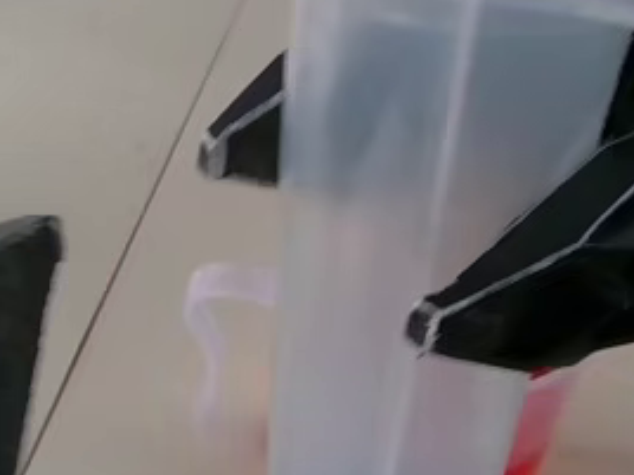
which is deeper point (53,194) or point (289,289) point (53,194)
Please determine how far apart point (341,473) and point (289,289) are. approx. 30 mm
Order point (311,334) and point (611,235) by distance to the camera: which is closest? point (611,235)
In the actual world, point (422,128) is how far from point (611,235)? approx. 24 mm
Estimate depth: point (422,128). approx. 105 mm
What depth does the camera see point (448,41) at? approx. 96 mm
Give the depth of point (341,473) relative to the camera. approx. 140 mm
